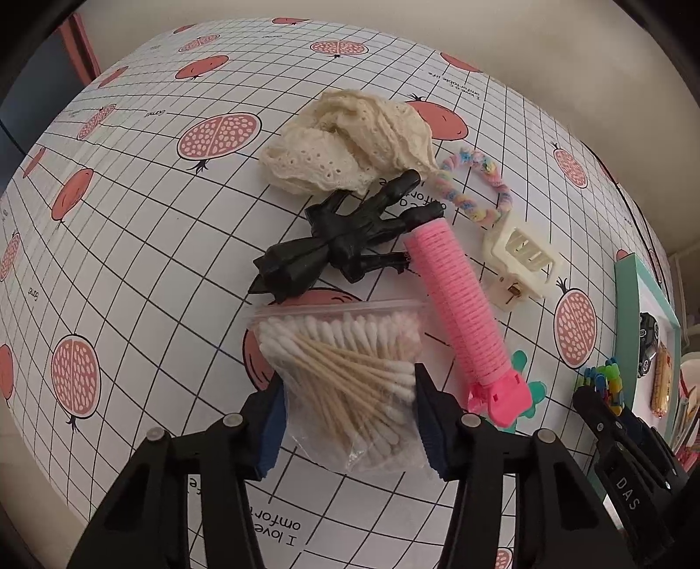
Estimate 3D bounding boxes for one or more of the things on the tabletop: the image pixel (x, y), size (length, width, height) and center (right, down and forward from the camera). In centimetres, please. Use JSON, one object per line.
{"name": "cream fabric scrunchie", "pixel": [347, 139], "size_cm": [10.4, 7.6, 5.3], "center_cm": [0.3, -8.4, 14.6]}

